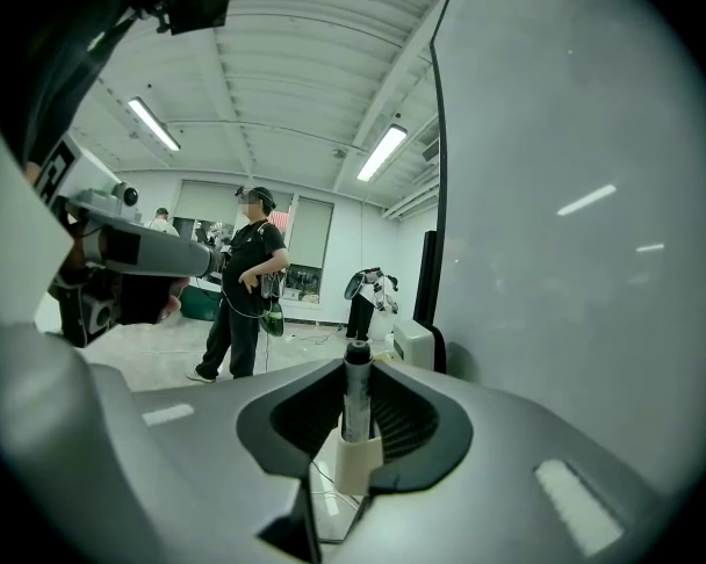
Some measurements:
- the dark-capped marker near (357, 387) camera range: 0.10 m
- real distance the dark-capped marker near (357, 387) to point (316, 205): 3.88 m
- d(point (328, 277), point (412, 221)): 2.08 m
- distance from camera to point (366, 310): 2.93 m
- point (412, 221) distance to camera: 3.26 m
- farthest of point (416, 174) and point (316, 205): point (316, 205)
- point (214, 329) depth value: 1.08 m
